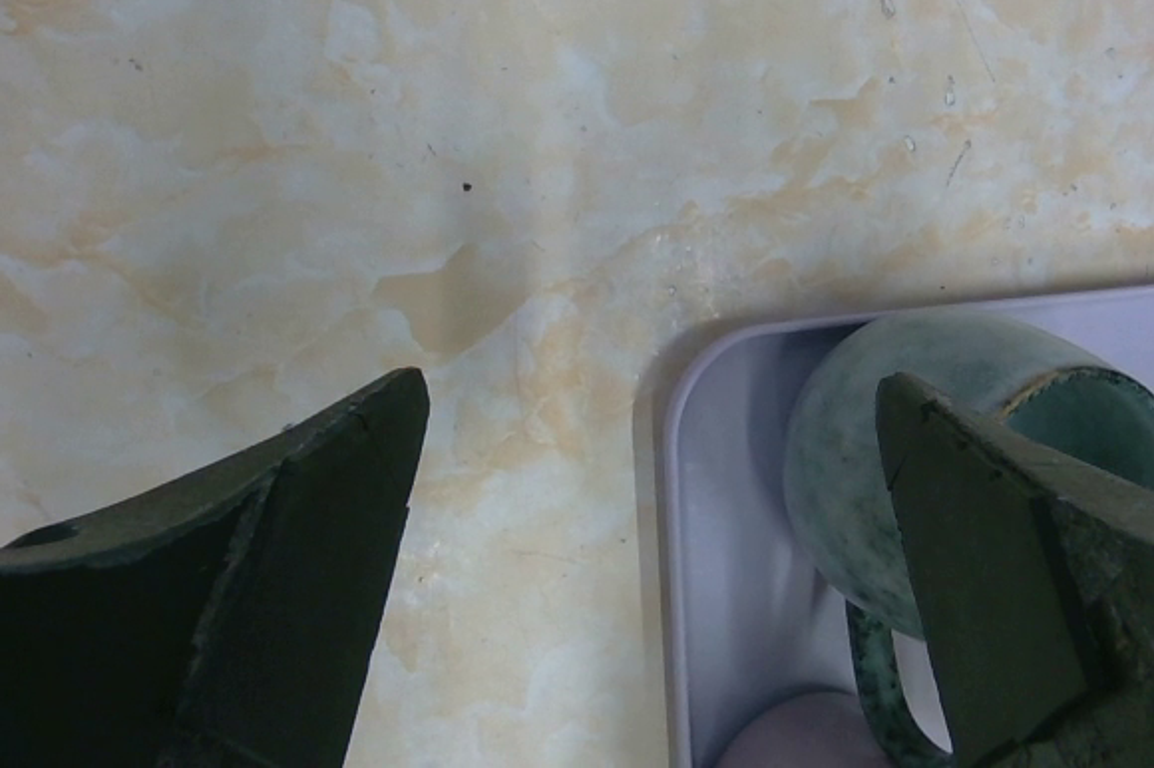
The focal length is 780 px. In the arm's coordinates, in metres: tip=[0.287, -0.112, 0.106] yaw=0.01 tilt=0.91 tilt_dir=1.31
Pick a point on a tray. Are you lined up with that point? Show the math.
Tray: pixel (759, 637)
Spot straight below the gripper: (557, 352)
Gap right in the picture ~ 0.069 m
Gap up in the picture ~ -0.100 m
Picture right, in the arm's axes = (cos(yaw), sin(yaw)) = (cos(0.01), sin(0.01)) = (1.000, 0.010)
Picture up, in the arm's axes = (-sin(yaw), cos(yaw)) = (-0.010, 1.000)
Move = gap right * picture right + gap up * picture up = 0.069 * (1.000, 0.010) + (-0.100) * (-0.010, 1.000) = (0.070, -0.099) m
Goal = tip + move = (0.287, -0.112) + (0.070, -0.099) = (0.357, -0.211) m
Distance to move = sqrt(0.070**2 + (-0.099)**2) = 0.121 m
Lined up (within 0.02 m)? 0.121 >= 0.02, so no
